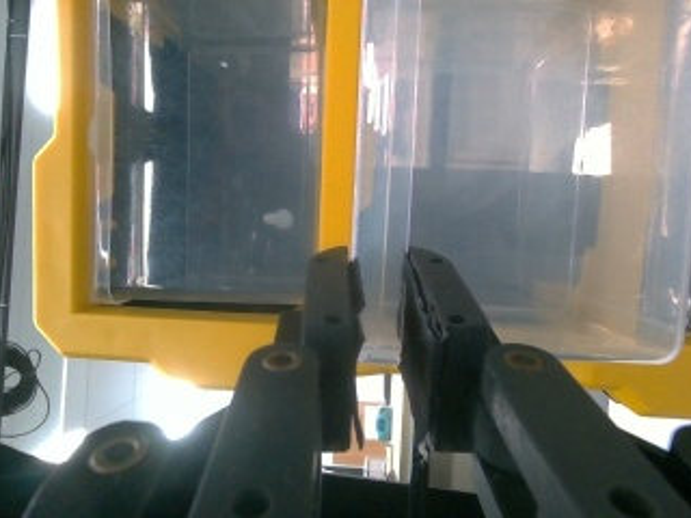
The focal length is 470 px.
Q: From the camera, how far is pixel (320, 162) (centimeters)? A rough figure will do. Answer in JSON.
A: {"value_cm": 17}
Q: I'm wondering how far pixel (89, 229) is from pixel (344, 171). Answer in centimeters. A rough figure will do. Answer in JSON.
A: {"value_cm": 9}
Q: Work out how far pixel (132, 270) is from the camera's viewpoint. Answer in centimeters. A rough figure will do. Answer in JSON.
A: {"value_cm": 17}
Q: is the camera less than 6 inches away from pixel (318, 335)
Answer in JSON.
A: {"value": true}
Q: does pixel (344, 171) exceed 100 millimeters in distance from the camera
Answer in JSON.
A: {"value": true}
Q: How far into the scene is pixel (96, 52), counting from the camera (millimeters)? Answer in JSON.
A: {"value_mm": 158}
